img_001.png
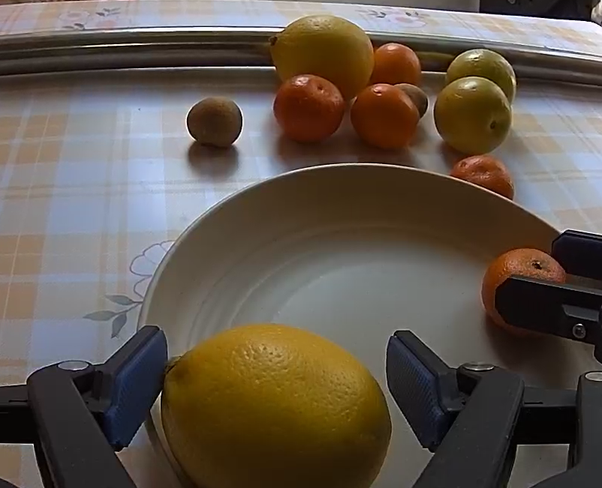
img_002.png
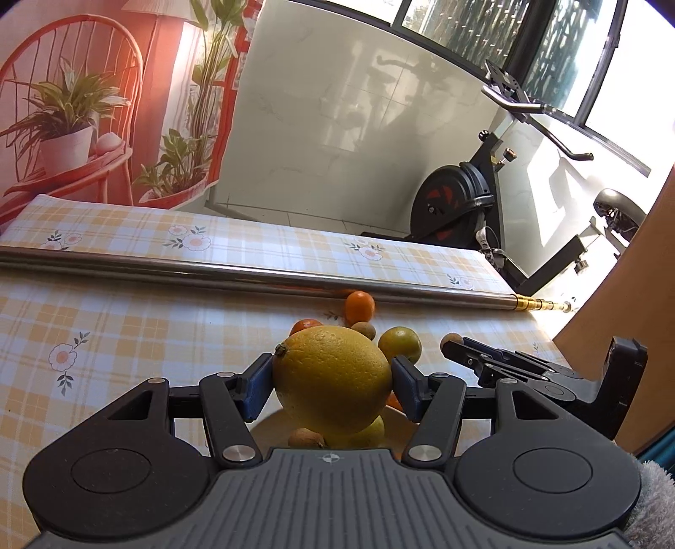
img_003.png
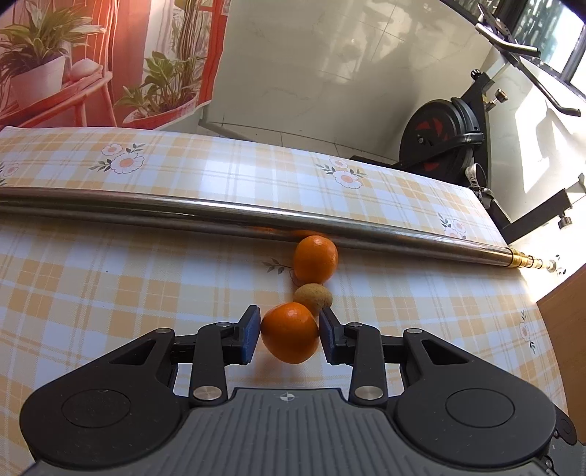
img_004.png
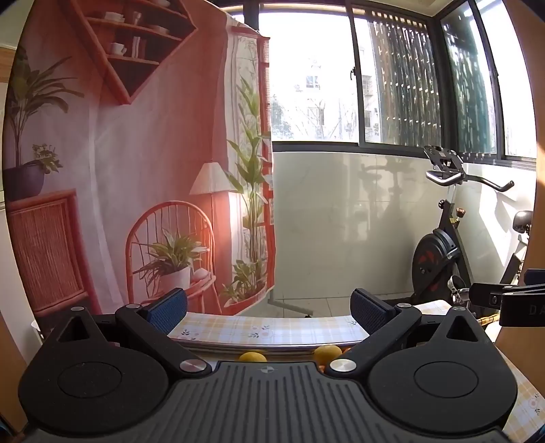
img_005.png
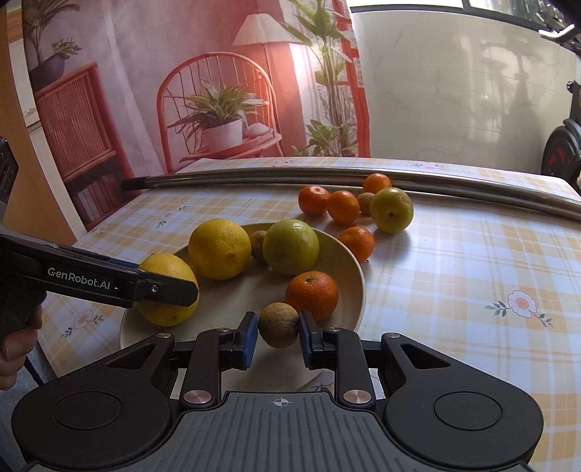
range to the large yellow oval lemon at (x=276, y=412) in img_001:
12 cm.
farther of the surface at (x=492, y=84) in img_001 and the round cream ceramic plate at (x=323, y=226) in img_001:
The surface at (x=492, y=84) in img_001.
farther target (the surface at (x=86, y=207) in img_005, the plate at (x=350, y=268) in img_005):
The surface at (x=86, y=207) in img_005.
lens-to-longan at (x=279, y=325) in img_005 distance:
13 cm.
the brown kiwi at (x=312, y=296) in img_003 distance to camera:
19 cm.
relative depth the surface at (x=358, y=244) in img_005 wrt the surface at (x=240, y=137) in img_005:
-61 cm.
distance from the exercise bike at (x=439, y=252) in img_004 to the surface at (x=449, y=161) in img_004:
52 cm.
